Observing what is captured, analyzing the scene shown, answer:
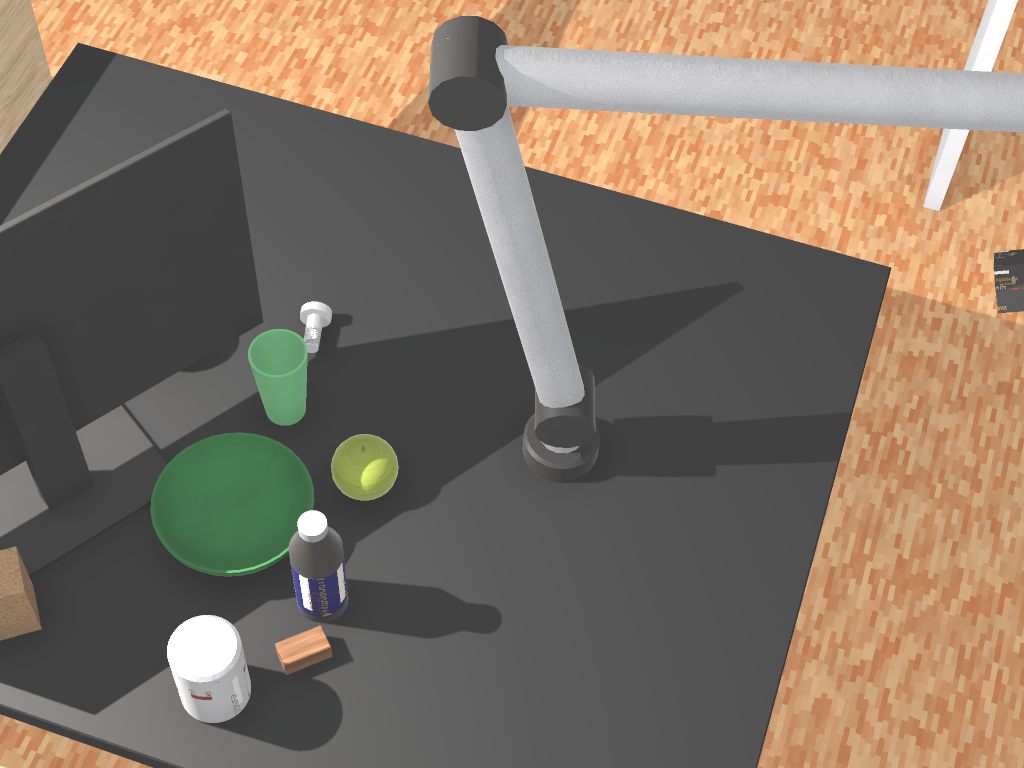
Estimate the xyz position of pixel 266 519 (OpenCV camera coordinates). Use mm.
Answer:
(-276, 152, 1876)

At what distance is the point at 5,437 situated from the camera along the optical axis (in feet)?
5.79

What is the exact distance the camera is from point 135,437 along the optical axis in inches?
75.79

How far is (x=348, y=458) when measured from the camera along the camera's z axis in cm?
185.2

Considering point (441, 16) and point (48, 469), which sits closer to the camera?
point (48, 469)

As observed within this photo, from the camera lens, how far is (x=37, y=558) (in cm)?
183.3

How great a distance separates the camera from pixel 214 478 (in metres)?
1.90

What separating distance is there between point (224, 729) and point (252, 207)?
710 mm

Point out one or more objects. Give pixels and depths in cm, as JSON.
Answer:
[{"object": "cup", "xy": [275, 362], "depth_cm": 192.8}, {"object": "can", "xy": [209, 668], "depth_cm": 165.8}]

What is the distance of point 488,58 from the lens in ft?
4.63

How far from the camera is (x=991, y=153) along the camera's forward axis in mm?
3472

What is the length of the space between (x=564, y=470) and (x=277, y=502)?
1.073 ft

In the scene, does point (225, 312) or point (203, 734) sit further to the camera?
point (225, 312)

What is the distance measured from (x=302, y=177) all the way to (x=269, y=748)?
78.2 cm

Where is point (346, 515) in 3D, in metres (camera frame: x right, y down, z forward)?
(-0.187, 0.149, 1.887)

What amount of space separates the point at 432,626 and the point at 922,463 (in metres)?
1.49

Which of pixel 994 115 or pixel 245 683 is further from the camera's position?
pixel 245 683

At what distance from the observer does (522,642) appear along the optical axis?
71.07 inches
